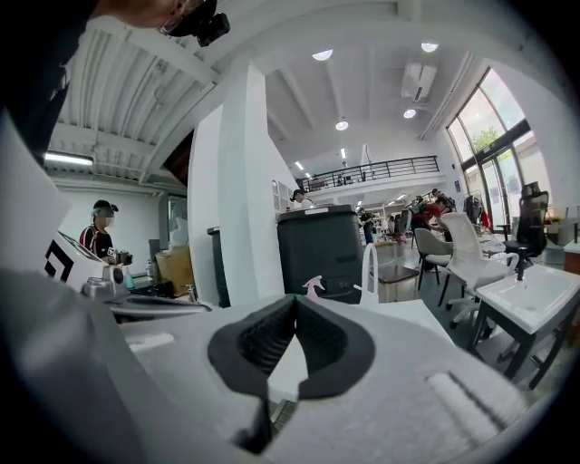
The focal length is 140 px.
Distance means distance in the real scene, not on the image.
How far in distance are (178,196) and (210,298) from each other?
5.728ft

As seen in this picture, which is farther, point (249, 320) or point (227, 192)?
point (227, 192)

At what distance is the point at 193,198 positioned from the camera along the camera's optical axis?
4.123ft

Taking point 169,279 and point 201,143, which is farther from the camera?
point 201,143

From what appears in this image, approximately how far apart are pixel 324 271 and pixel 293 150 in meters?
6.343

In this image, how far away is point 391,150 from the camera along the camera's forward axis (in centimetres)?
438.5

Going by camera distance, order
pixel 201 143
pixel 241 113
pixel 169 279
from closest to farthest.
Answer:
pixel 241 113 → pixel 169 279 → pixel 201 143

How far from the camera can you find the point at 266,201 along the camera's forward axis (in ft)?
2.468

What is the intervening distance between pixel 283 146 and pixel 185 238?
5712 millimetres

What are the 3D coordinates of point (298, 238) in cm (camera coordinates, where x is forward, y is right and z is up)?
(83.4, 4.3, -5.4)

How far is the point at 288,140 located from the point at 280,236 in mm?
6199

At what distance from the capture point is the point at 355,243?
31.12 inches

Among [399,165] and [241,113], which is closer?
[241,113]

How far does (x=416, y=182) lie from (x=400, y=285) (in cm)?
521.8

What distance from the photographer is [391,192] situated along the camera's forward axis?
4.551m

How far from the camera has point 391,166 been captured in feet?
14.466

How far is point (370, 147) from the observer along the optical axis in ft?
15.483

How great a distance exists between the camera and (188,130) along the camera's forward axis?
1318mm

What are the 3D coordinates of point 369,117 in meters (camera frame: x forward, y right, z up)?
(4.099, 3.092, 4.488)

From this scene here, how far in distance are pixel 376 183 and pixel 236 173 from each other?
534.8 cm

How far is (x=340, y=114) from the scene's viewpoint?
418.2 centimetres

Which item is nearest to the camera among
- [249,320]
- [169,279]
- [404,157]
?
[249,320]

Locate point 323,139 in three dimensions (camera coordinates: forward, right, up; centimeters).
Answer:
(518.0, 139.2, 390.9)
